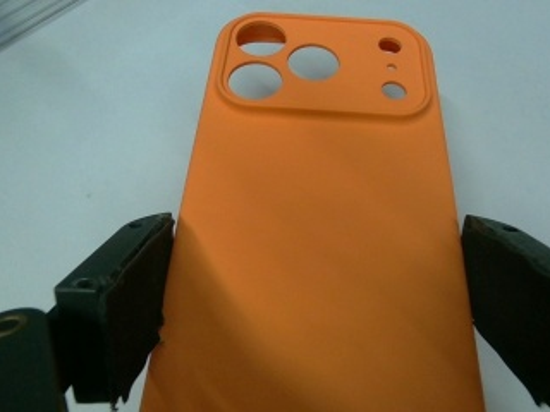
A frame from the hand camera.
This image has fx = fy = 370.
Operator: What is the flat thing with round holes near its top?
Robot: It is a phone case.
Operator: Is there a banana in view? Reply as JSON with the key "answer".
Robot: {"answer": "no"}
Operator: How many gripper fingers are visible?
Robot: Two fingers
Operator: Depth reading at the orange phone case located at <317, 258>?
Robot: 8.2 cm
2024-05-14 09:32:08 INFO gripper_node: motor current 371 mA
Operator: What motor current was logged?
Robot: 371 mA
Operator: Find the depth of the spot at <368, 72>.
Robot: 10.3 cm
